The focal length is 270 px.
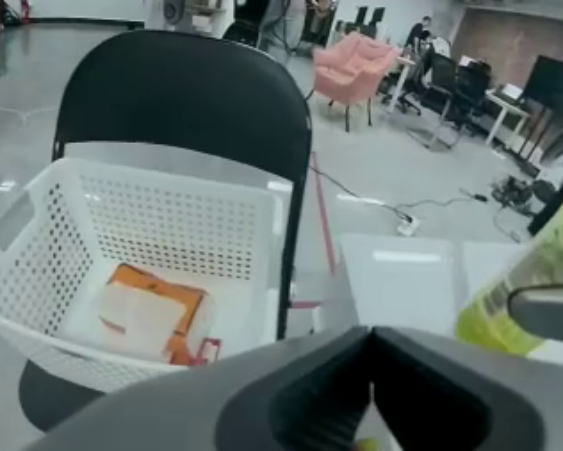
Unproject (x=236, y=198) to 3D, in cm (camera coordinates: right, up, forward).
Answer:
(-6.6, 3.8, 39.8)

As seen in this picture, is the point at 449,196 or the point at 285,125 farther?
the point at 449,196

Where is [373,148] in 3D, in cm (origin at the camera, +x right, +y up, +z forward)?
(75.1, 64.6, 209.6)

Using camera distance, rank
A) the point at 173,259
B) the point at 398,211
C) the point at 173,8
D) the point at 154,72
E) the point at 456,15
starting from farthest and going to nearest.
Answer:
the point at 456,15
the point at 173,8
the point at 398,211
the point at 173,259
the point at 154,72

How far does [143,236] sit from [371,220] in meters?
1.16

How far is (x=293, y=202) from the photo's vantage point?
0.45 metres

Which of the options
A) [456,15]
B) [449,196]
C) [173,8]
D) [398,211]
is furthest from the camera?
[456,15]

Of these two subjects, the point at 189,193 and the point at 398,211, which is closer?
the point at 189,193

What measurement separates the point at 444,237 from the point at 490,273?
0.86 m

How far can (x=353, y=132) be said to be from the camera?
229.9 centimetres

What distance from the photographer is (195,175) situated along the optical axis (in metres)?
0.46

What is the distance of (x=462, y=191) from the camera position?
5.942 ft

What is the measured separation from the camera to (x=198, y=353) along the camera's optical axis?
408 millimetres

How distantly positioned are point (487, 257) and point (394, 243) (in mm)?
310

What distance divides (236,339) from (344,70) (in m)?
2.61

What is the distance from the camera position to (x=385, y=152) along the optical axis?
2.09 metres

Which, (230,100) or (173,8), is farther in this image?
(173,8)

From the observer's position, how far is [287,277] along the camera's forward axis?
18.73 inches

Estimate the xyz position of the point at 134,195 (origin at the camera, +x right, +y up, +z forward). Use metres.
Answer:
(-0.223, 0.041, 0.406)

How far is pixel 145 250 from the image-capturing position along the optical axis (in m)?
0.48

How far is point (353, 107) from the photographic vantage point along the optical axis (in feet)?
9.59

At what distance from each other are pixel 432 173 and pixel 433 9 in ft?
16.52

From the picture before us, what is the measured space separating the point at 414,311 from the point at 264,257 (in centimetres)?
30.9
